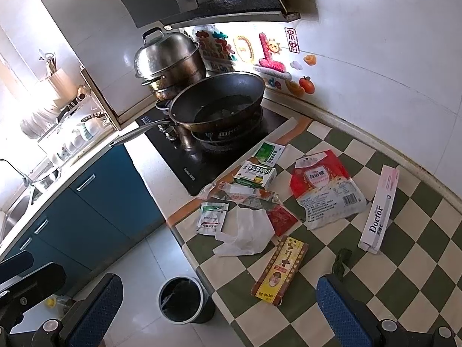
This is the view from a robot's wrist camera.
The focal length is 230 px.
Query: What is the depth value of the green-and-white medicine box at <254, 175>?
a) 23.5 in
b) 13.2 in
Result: a
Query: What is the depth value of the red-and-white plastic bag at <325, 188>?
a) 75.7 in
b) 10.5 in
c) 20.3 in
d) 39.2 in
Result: c
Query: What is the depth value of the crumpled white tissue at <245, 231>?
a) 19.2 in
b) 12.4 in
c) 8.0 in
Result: a
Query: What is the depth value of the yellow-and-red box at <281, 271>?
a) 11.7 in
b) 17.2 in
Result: b
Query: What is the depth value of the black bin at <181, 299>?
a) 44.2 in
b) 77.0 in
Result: a
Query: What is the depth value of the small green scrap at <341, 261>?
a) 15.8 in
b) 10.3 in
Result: a
